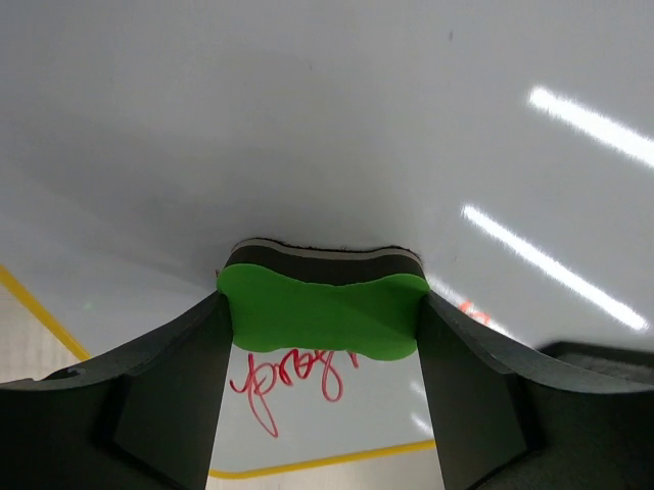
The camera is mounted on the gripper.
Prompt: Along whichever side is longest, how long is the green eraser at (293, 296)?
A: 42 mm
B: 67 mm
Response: B: 67 mm

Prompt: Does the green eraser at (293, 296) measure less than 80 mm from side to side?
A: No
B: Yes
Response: B: Yes

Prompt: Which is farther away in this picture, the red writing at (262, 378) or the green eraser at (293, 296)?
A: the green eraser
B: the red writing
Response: B: the red writing

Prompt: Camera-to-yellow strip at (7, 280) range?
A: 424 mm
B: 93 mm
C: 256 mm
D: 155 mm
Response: D: 155 mm

